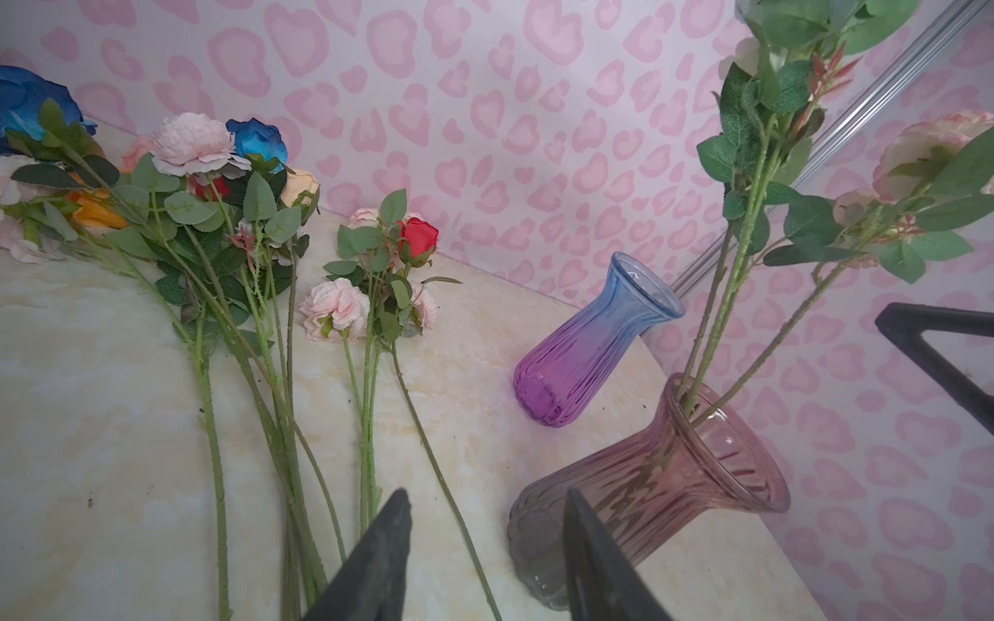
- Is pulling the pink-grey vase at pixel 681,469 to the left in the photo a way to move it away from the pink rose at pixel 336,300?
- No
- If someone wrongly assumed the pink rose at pixel 336,300 and the pink-grey vase were equally far from the camera, would they overestimate or underestimate how big the pink rose at pixel 336,300 is compared with the pink-grey vase?
- Underestimate
- Which side border of the image, right or left, has less space between it and the pink peony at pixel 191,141?
- Left
- To stretch a string straight from the camera to one object, which needs the shorter string, the pink rose at pixel 336,300 or the pink-grey vase?
- The pink-grey vase
- To slide the pink peony toward the centre of the photo, which side of it should you push on, right or left?
- Left
- If objects in the photo were listed from top to bottom, which of the pink peony or the pink-grey vase would come earlier?
- The pink peony
